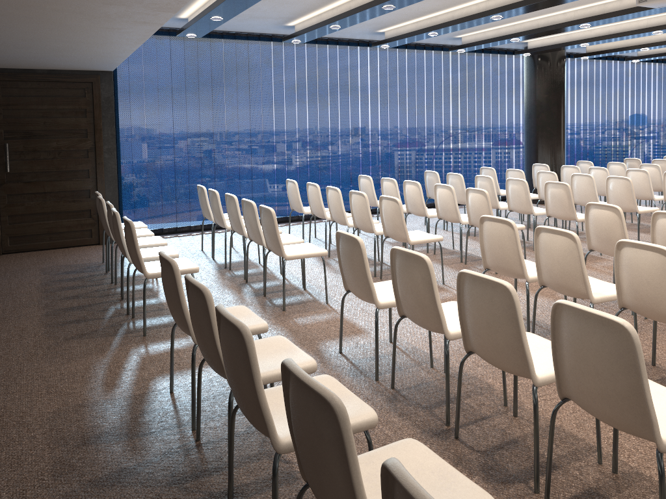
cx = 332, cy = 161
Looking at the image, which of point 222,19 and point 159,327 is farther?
point 222,19

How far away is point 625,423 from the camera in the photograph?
2013 mm

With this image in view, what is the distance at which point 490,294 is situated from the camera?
2.51m

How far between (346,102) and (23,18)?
6263mm

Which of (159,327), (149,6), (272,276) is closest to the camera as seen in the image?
(149,6)

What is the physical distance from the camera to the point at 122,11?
13.7ft

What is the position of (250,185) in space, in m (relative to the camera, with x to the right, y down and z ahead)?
(-1.34, 0.39, 9.31)

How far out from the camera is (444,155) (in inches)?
434

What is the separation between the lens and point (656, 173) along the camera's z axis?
9313 millimetres

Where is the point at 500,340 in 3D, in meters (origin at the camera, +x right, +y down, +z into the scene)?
(0.74, 0.79, 2.51)

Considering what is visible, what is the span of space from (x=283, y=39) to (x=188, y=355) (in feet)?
18.7

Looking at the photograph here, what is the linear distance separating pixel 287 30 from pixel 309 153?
6.80ft

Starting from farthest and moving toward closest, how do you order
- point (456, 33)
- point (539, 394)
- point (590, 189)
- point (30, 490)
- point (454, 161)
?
point (454, 161)
point (456, 33)
point (590, 189)
point (539, 394)
point (30, 490)

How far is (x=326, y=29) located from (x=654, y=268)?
5493 millimetres

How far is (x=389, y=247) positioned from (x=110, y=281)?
135 inches

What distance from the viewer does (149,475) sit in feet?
8.54

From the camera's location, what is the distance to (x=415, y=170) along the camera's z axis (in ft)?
35.4

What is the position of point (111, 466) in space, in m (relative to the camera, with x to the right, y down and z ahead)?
(-1.04, 1.43, 2.68)

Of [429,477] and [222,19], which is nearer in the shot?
[429,477]

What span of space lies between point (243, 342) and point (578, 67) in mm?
12430

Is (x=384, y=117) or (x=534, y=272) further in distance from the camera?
(x=384, y=117)

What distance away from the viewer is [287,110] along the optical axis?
31.3 feet

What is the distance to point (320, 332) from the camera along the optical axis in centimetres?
440
